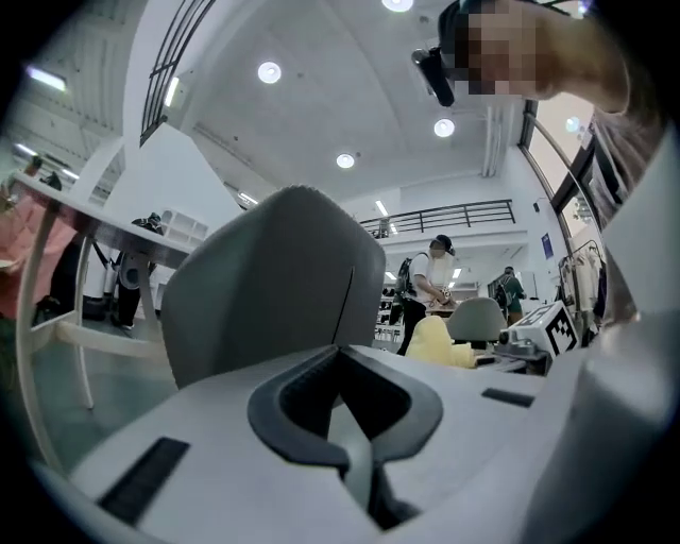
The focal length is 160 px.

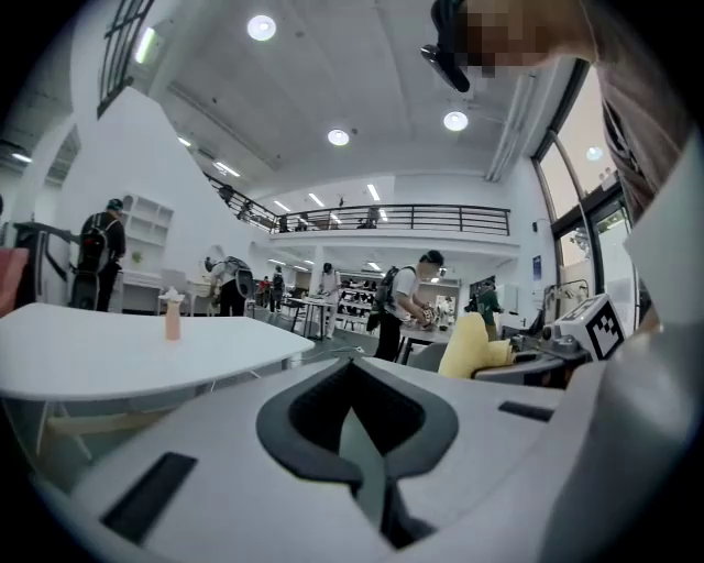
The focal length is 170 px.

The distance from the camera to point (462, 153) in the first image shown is 12.5 feet.
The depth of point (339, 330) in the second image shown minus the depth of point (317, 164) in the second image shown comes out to -3.0 feet.
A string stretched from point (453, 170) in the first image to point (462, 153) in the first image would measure 2.7 feet.
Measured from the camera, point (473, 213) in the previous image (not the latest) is 11.8 feet away.
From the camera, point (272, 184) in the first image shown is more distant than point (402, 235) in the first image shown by 7.4 feet.
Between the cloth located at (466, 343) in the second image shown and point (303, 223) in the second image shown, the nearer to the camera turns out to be the cloth located at (466, 343) in the second image shown.
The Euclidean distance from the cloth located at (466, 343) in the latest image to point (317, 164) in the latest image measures 22.8 feet.
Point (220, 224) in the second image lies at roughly 9.6 feet from the camera.
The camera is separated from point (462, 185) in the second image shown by 12.9 feet.
